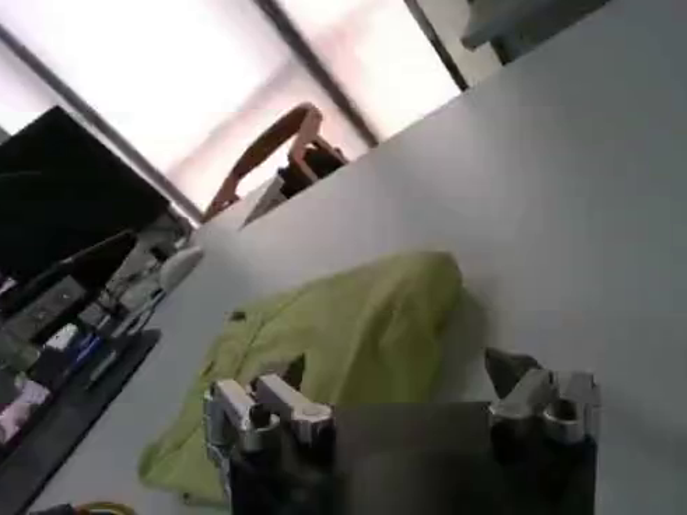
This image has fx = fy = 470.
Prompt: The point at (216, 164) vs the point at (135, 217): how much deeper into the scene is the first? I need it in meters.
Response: About 1.30 m.

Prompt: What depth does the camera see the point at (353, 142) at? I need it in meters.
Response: About 2.06 m.

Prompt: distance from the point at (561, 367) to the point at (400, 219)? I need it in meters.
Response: About 0.25 m.

